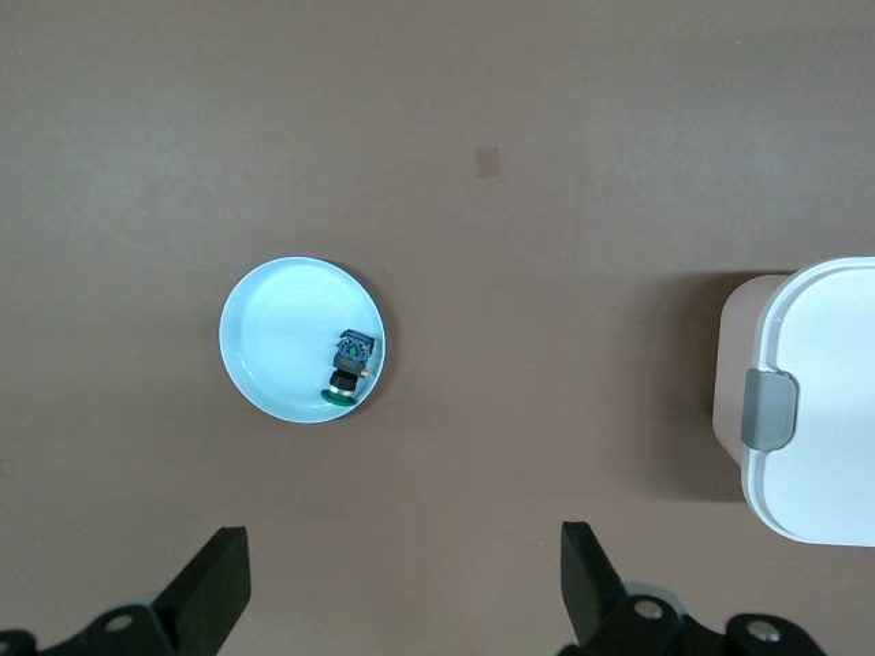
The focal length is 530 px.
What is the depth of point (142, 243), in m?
0.589
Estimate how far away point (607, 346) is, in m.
0.570
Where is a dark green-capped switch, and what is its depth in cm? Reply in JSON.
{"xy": [352, 368], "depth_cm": 56.7}
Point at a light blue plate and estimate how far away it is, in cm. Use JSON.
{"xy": [282, 330], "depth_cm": 59.2}
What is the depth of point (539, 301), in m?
0.567
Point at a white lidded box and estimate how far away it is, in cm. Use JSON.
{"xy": [820, 410], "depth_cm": 41.4}
